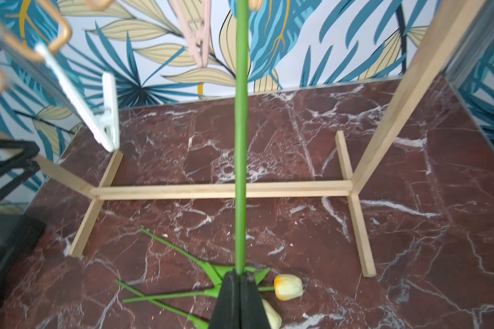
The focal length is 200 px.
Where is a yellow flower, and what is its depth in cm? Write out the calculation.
Pixel: (287, 283)
Endpoints: (274, 289), (302, 284)
Apparent size = √((302 − 274)² + (289 − 284)²) = 28 px
Actual size ≈ 4.3 cm
Distance from the camera = focal length × actual size / apparent size = 200 × 4.3 / 28 = 30.7 cm
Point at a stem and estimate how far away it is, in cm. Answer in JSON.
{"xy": [181, 251], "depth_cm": 40.5}
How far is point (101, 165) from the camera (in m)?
0.599
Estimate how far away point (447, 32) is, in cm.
14.8
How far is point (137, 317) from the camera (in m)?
0.364
